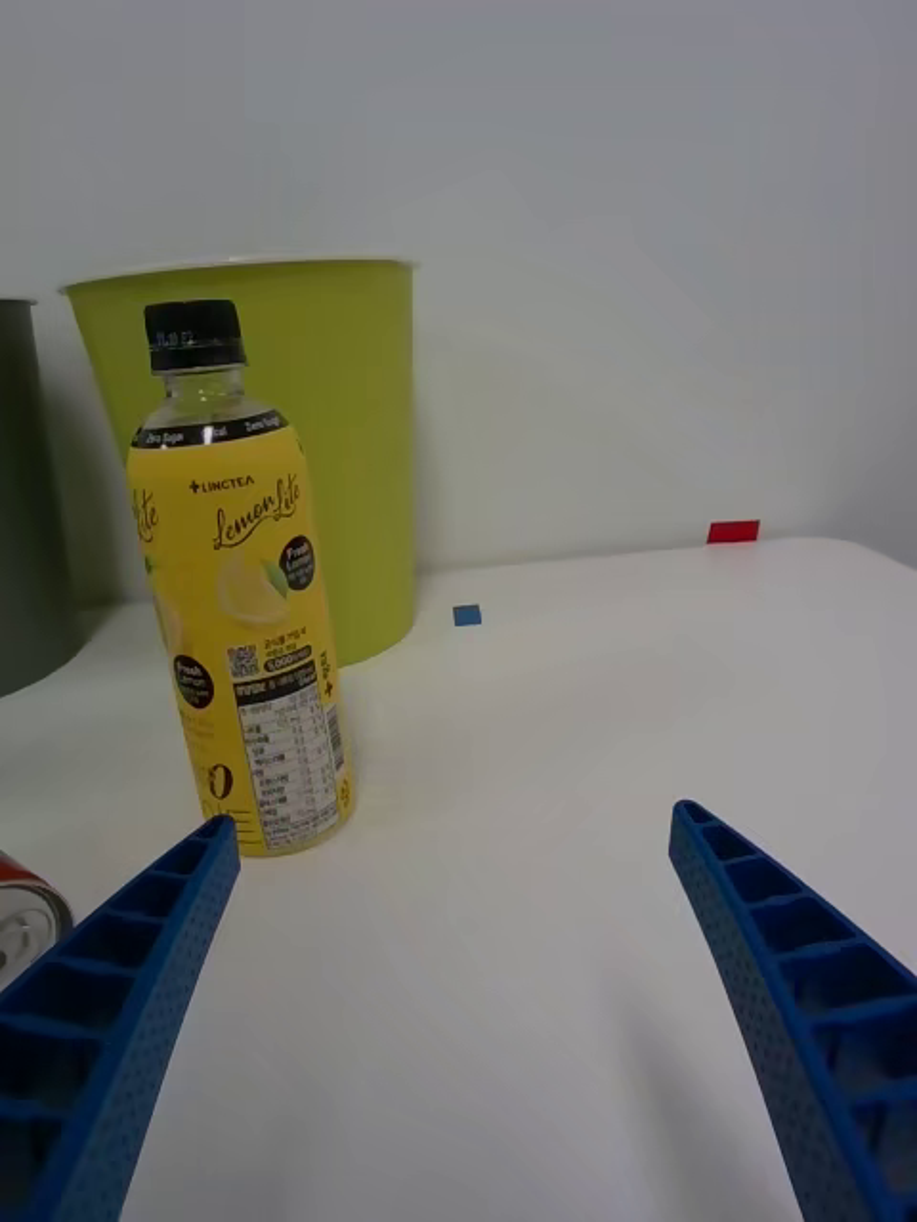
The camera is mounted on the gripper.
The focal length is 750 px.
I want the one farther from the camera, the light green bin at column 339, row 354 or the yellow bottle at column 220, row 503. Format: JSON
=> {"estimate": "light green bin"}
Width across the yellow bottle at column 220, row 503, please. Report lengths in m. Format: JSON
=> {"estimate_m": 0.059}
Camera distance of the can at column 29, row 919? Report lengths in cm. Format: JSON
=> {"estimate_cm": 23.1}
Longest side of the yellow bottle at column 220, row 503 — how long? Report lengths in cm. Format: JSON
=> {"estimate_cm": 20.3}
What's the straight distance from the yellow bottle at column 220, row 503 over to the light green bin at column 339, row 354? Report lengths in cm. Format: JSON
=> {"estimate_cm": 18.7}
